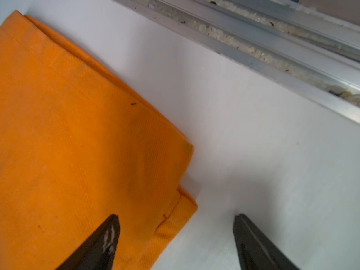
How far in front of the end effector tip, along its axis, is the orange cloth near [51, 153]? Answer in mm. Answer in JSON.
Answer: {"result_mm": 55}
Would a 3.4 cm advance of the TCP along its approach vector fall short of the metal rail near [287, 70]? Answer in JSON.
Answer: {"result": true}
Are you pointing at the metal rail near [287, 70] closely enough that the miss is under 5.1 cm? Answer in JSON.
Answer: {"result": false}
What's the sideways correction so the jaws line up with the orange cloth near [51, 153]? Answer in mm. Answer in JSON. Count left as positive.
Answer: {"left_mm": 115}
